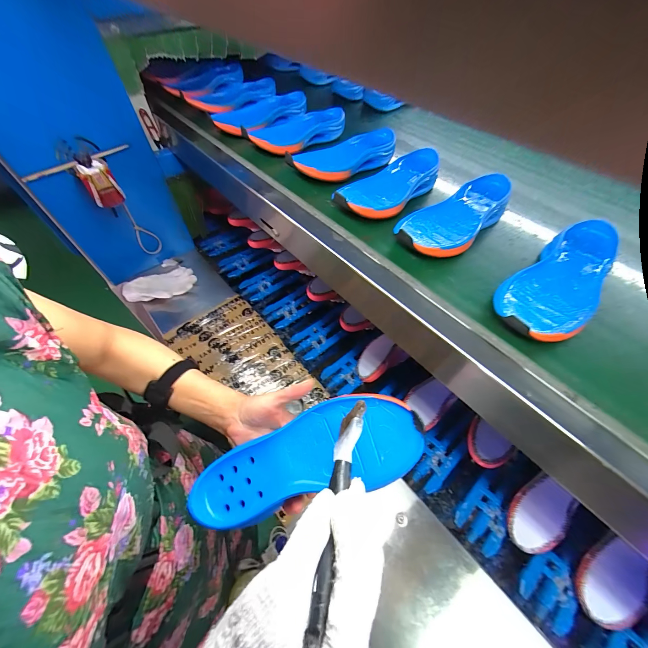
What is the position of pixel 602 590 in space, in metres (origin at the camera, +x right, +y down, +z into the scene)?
(0.493, 0.472, 0.494)

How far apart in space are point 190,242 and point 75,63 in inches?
18.47

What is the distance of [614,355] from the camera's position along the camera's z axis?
13.07 inches

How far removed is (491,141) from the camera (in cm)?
65.3

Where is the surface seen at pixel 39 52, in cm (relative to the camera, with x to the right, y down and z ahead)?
(-69.1, -65.9, 67.7)

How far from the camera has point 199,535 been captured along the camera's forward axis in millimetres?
375

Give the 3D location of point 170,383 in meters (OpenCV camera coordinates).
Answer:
(-0.207, 0.080, 0.375)

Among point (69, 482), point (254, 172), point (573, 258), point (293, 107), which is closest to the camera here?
point (69, 482)

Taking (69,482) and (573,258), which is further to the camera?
(573,258)

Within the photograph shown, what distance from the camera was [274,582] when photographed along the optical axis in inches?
7.38

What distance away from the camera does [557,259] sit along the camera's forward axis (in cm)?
38.4

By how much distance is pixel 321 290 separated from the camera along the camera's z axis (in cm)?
77.0

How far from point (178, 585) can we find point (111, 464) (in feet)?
0.77

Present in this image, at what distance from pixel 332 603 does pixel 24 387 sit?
0.809 ft

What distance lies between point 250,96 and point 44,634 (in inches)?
36.65

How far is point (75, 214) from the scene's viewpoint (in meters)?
0.71

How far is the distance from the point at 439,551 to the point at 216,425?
1.566ft

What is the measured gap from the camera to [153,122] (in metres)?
0.72

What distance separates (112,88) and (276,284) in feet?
2.03

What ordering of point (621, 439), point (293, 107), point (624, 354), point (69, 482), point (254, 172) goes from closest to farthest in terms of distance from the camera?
1. point (69, 482)
2. point (621, 439)
3. point (624, 354)
4. point (254, 172)
5. point (293, 107)

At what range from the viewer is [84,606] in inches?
7.22

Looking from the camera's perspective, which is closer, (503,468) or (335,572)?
(335,572)

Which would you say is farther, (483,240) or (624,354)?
(483,240)
